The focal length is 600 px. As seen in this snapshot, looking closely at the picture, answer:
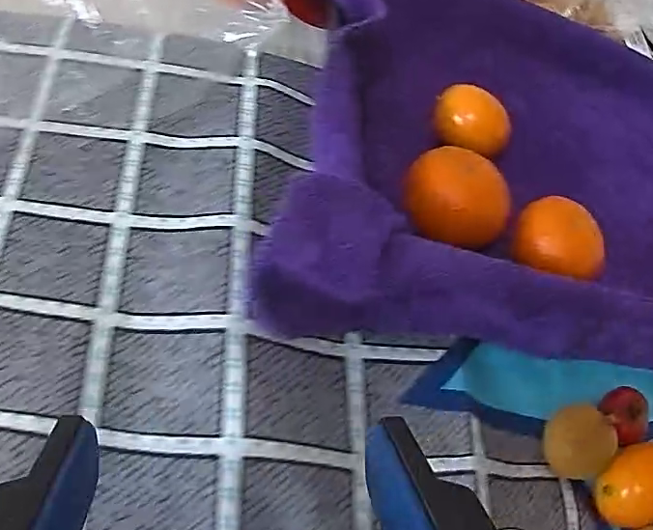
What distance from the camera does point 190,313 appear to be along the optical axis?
0.18 m

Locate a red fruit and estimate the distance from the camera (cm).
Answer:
(625, 411), 20.0 cm

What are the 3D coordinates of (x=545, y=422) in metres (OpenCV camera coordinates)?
(0.083, 0.057, 0.206)

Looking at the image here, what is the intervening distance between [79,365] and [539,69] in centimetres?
30.4

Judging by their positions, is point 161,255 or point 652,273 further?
point 652,273

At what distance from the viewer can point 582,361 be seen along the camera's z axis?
0.23 m

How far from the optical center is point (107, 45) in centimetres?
23.2

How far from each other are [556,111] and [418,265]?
196mm

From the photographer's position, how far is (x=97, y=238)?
7.56 inches

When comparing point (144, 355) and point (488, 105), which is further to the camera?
point (488, 105)

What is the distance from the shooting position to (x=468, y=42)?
0.32m

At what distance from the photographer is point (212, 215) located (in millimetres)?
204

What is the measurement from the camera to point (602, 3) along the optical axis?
0.36 meters

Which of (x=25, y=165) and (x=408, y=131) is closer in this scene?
(x=25, y=165)

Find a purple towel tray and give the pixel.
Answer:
[579,90]

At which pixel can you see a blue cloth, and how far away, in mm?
(542, 385), 214 mm

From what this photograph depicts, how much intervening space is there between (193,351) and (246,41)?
0.13m

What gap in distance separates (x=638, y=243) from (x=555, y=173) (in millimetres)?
57

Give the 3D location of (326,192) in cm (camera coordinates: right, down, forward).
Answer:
(0.0, -2.1, 17.0)

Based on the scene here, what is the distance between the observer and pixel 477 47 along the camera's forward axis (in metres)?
0.32
